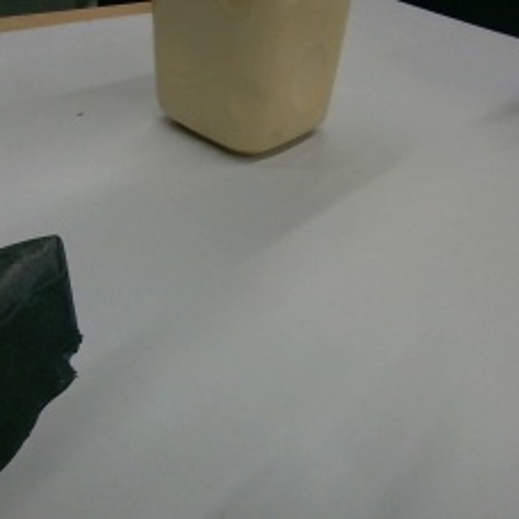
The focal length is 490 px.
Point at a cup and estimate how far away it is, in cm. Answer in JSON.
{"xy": [246, 69], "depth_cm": 22.9}
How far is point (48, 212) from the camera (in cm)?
20.5
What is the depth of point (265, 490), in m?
0.129
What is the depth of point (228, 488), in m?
0.128
